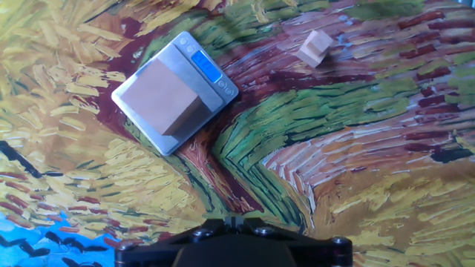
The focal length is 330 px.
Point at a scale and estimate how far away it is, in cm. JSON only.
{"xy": [183, 55], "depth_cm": 41.8}
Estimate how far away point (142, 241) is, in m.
0.421
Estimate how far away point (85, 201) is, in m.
0.422
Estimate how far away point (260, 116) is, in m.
0.428
